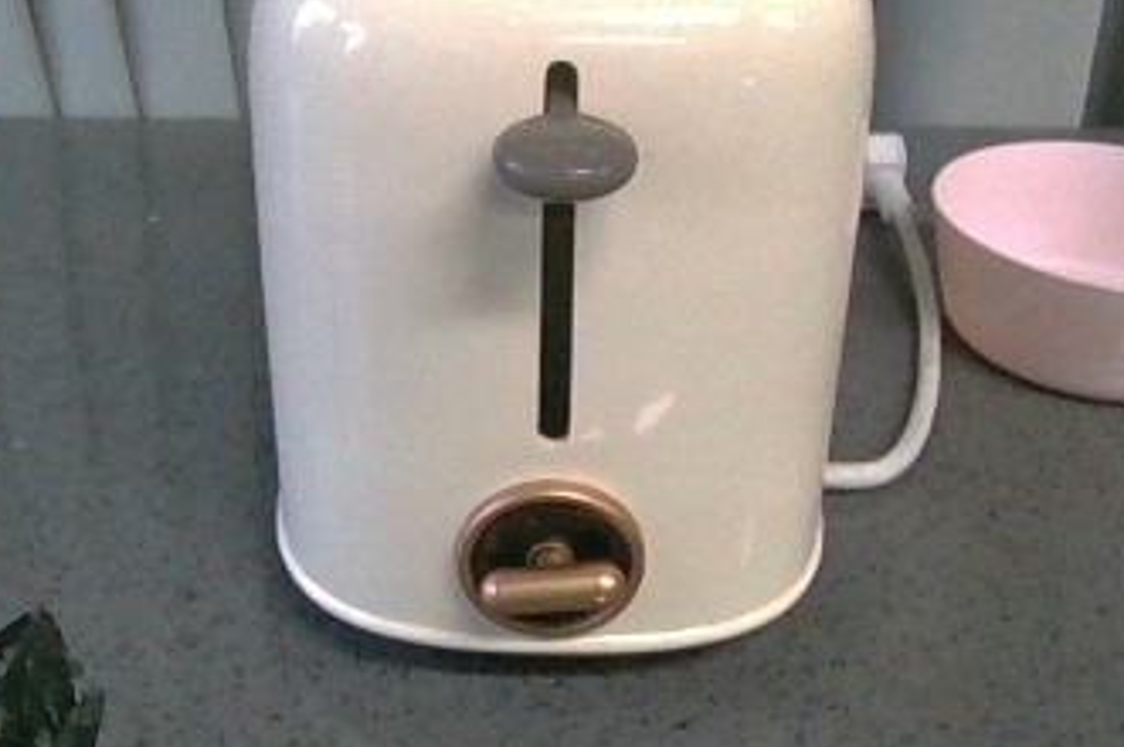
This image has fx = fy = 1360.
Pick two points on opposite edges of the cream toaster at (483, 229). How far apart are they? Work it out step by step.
True size ≈ 12.1 cm
Edge pixels: (259, 229), (854, 229)
Size in pixels = 854 − 259 = 595 px
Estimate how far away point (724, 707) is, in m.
0.311
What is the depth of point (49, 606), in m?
0.341
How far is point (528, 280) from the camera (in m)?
0.259
